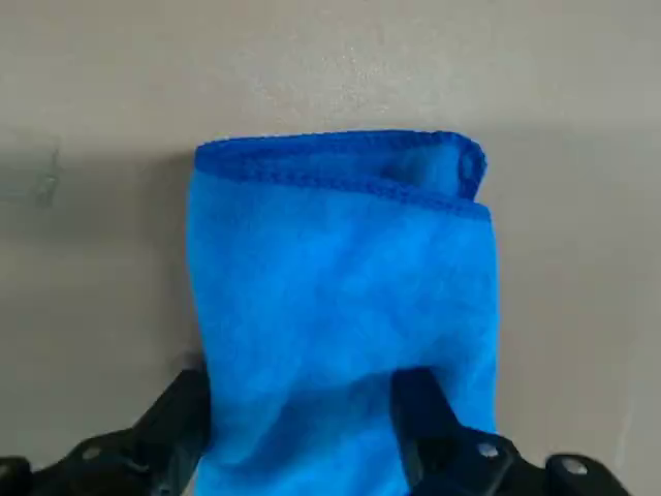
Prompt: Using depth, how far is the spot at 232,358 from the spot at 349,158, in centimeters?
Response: 7.6 centimeters

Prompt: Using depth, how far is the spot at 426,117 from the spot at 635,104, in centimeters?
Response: 9.7 centimeters

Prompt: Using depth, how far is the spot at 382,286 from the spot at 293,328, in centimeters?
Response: 3.2 centimeters

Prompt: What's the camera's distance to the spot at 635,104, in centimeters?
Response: 17.0 centimeters

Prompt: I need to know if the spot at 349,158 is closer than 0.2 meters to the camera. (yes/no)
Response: yes

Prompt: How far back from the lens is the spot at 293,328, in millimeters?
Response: 129 millimeters

